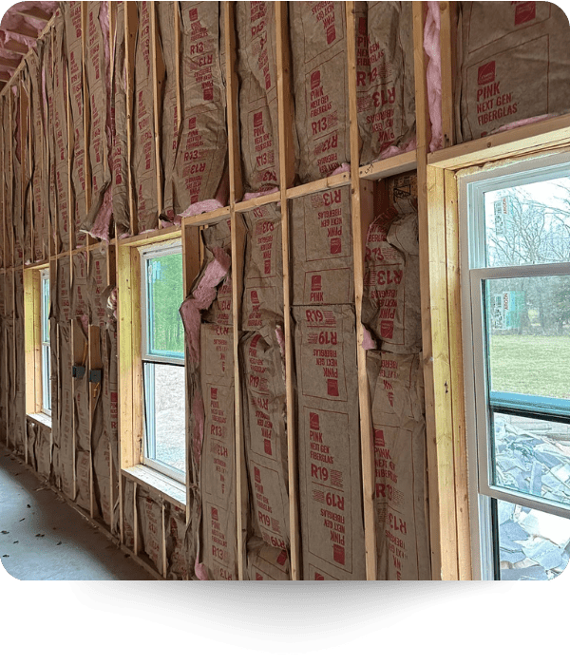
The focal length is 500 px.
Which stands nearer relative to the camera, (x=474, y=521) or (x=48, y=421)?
(x=474, y=521)

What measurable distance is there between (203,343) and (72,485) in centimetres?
253

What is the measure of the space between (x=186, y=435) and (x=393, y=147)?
1.94 m

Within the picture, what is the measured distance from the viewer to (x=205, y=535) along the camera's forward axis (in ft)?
9.09

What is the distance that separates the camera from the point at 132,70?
3.32 m

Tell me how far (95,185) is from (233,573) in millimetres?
3012

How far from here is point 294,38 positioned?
7.01ft

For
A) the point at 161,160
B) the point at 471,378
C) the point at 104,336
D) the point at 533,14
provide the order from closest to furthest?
the point at 533,14 → the point at 471,378 → the point at 161,160 → the point at 104,336

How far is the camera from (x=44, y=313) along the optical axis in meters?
5.83

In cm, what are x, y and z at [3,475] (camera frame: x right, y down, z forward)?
(-302, 153, 536)

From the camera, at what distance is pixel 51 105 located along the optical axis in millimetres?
4723

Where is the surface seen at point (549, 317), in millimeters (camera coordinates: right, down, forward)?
(786, -44, 1487)

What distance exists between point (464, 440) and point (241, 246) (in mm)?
1404

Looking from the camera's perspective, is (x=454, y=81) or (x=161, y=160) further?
(x=161, y=160)

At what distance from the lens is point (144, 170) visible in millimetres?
3258

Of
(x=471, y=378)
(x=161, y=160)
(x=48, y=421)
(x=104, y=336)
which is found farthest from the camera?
(x=48, y=421)

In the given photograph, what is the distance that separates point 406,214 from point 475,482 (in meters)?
0.96

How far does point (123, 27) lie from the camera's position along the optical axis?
3.37 meters

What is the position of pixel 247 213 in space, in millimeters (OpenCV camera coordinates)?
(-186, -590, 2477)

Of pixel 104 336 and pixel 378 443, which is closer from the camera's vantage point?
pixel 378 443

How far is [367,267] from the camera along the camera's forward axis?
1.88 m

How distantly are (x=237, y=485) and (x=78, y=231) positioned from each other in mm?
2855

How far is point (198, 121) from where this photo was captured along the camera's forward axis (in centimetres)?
263
